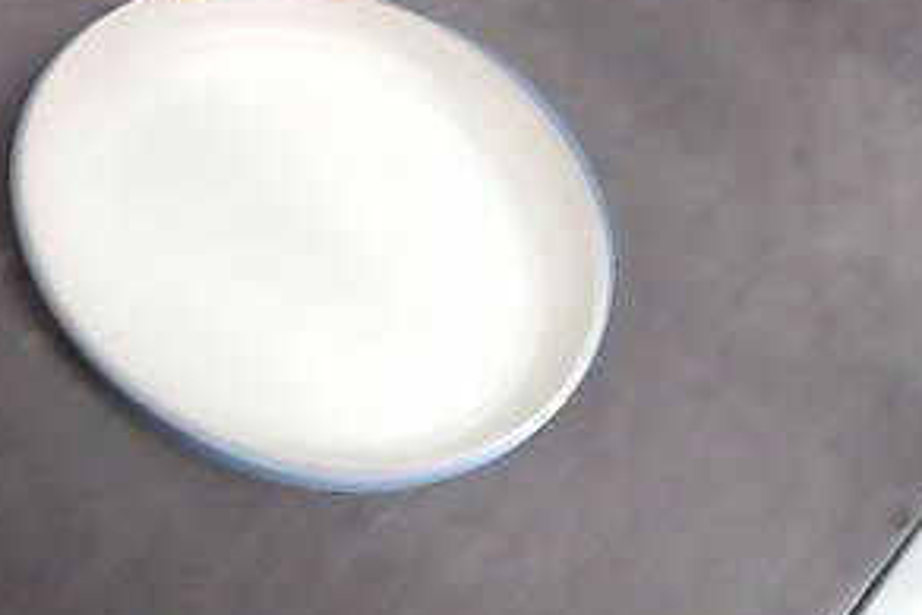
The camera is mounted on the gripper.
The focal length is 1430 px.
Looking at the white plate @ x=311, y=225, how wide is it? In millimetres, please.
206mm
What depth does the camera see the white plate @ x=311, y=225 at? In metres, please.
0.513m
